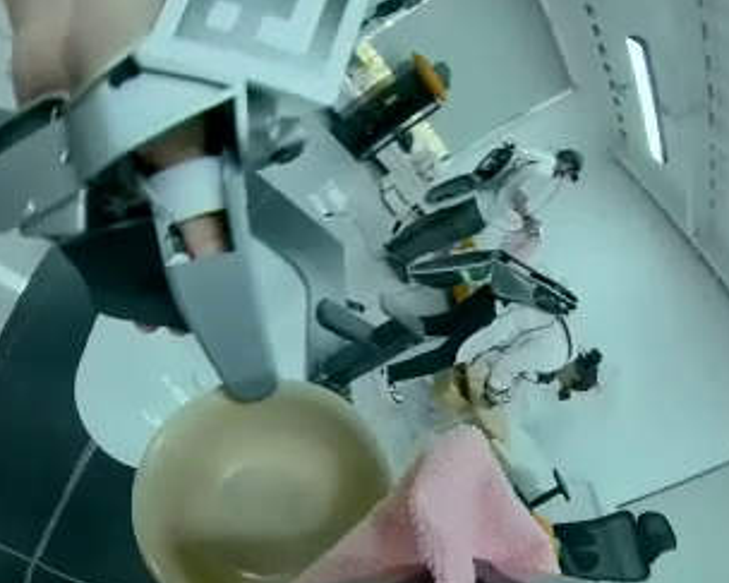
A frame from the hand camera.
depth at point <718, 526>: 155.9 centimetres
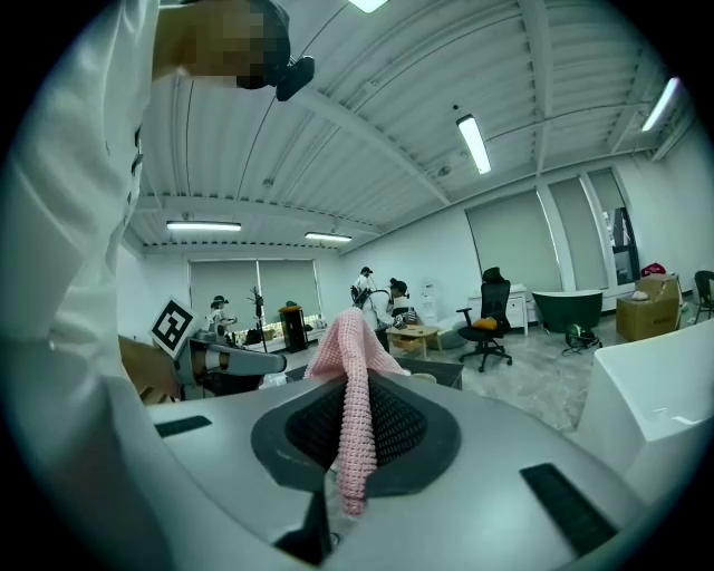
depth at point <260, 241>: 384.8 centimetres
